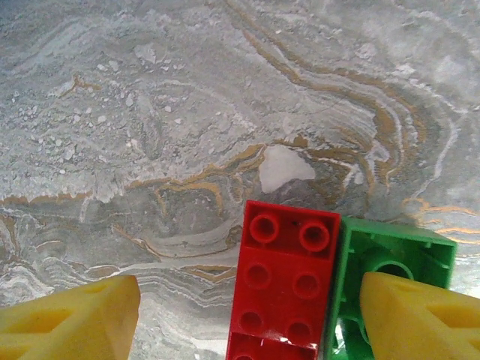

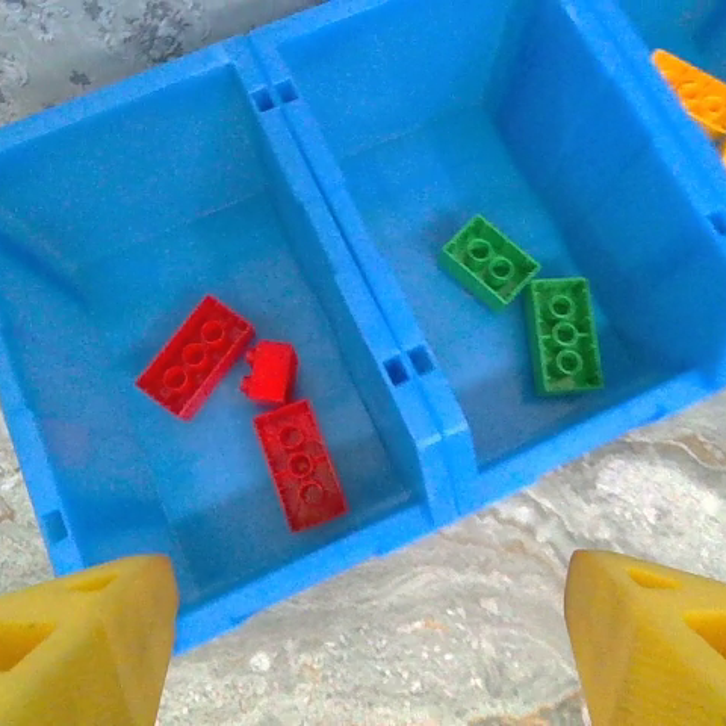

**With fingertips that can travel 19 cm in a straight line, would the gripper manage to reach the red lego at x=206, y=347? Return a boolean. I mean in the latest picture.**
False

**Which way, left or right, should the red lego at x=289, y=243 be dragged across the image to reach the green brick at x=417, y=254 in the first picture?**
Right

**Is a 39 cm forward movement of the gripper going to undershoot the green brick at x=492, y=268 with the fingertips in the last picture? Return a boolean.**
False

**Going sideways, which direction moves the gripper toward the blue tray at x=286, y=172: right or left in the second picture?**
Left

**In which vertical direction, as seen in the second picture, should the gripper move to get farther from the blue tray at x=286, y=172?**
Down

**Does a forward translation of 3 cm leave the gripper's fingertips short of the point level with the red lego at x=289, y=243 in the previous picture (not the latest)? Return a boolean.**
False

